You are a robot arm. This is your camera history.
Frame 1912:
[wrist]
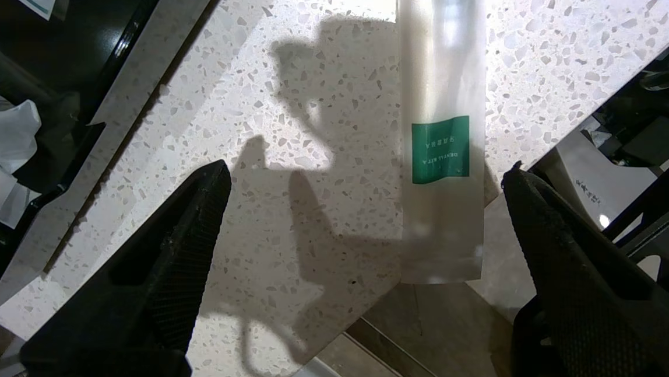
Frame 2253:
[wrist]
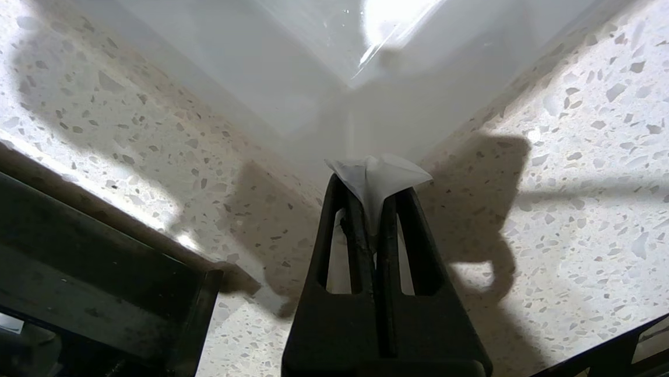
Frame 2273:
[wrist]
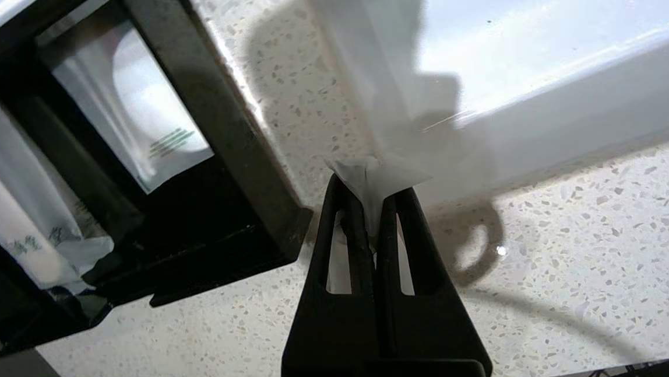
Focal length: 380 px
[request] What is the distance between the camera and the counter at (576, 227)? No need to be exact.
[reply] 19cm
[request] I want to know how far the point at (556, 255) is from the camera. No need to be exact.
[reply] 19cm
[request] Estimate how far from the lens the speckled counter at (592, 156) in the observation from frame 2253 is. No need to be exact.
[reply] 12cm
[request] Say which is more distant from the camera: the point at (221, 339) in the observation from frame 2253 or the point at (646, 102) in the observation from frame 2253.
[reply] the point at (221, 339) in the observation from frame 2253
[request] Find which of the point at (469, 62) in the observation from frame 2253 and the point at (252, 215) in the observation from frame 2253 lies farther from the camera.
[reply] the point at (252, 215) in the observation from frame 2253
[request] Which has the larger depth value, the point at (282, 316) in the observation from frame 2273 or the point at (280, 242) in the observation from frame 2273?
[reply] the point at (282, 316) in the observation from frame 2273
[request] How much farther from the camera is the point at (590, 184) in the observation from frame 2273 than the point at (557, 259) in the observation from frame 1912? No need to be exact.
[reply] 8cm
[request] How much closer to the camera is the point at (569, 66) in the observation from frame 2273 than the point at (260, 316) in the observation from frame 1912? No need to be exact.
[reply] 6cm
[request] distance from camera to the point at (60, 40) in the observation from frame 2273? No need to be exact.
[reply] 17cm
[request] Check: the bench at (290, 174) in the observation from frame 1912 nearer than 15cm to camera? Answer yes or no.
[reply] no
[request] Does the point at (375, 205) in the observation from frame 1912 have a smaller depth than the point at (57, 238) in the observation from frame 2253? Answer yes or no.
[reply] no
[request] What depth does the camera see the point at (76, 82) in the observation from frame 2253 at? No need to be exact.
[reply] 11cm
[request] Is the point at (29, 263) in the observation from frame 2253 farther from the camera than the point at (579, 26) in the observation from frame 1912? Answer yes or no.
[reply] no
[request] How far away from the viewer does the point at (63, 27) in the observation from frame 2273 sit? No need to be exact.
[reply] 17cm
